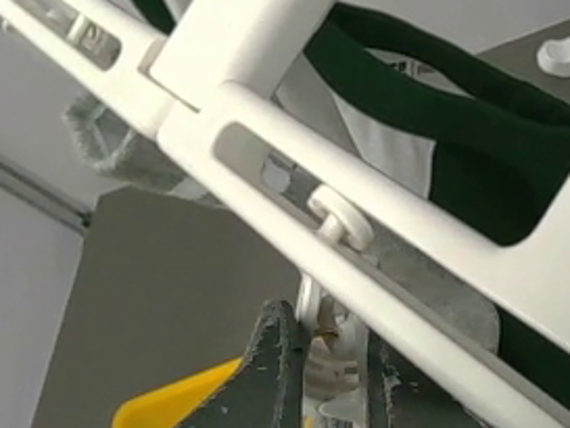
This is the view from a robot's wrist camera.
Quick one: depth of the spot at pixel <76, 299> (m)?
about 1.052 meters

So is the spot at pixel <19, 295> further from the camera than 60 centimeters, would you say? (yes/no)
yes

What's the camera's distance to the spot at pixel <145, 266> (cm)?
about 99.2 centimeters

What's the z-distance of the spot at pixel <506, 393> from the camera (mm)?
about 99 millimeters

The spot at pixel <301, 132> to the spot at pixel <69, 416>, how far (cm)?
about 87.5 centimeters

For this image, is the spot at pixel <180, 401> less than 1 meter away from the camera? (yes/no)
yes

